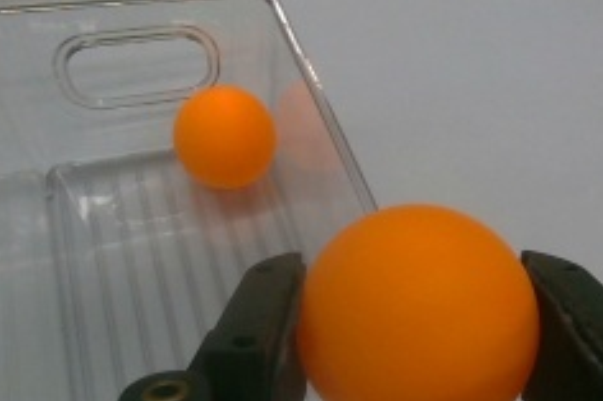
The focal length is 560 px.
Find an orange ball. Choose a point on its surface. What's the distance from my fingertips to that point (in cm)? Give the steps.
Where the fingertips would meet: pixel (405, 300), depth ≈ 11.4 cm
Orange ball: pixel (223, 126), depth ≈ 20.6 cm
Forward = object depth - fingertip depth = 20.6 - 11.4 = 9.2 cm
Right of the fingertips ≈ -6.0 cm
Down from the fingertips ≈ -5.8 cm
Distance = sqrt(forward^2 + right^2 + down^2) = sqrt(9.2^2 + (-6.0)^2 + (-5.8)^2) = 12.4 cm
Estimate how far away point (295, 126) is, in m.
0.259
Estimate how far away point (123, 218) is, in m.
0.221
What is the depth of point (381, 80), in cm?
28.6
